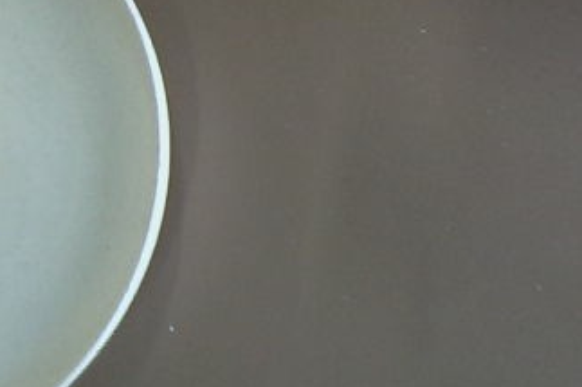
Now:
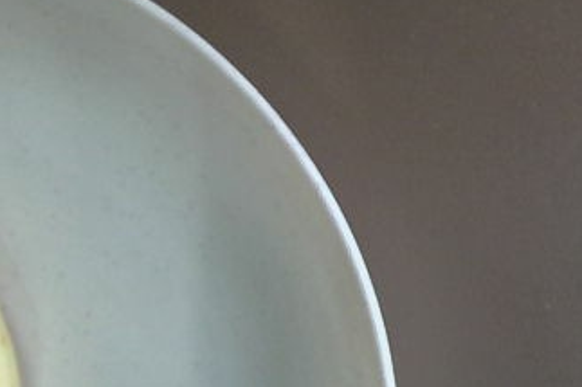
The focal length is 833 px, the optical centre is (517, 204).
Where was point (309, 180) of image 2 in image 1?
[138, 28]
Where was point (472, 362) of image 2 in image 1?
[233, 159]
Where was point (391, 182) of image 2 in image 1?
[196, 40]
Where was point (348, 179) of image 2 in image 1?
[169, 36]
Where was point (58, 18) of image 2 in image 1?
out of view
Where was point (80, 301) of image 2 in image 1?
out of view
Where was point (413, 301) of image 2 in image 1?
[200, 117]
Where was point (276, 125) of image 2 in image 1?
out of view
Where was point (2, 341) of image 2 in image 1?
out of view
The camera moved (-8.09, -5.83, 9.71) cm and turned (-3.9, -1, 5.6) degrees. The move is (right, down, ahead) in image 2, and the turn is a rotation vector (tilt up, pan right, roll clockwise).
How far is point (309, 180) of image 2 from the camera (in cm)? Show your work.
Match in image 1: (138, 28)
Lens distortion: small
Without the rotation = (138, 28) rotated by (3.9, 1, -5.6) degrees = (132, 7)
Shift in x = 132 - 309 = -177 px
Pixels from centre = 132 - 517 = -385 px
Depth = (focal length * move right - pixels from centre * move ahead) / shift = (833 * (-8.09) - (-385) * 9.71) / (-177) = (-6738.97 - (-3738.35)) / (-177) = -3000.62 / (-177) = 17.0 cm
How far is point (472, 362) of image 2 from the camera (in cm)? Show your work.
Match in image 1: (233, 159)
Lens distortion: small
Without the rotation = (233, 159) rotated by (3.9, 1, -5.6) degrees = (242, 130)
Shift in y = 130 - 362 = -232 px
Pixels from centre = 130 - 204 = -74 px
Depth = (focal length * move down - pixels from centre * move ahead) / shift = (833 * (-5.83) - (-74) * 9.71) / (-232) = (-4856.39 - (-718.54)) / (-232) = -4137.85 / (-232) = 17.8 cm
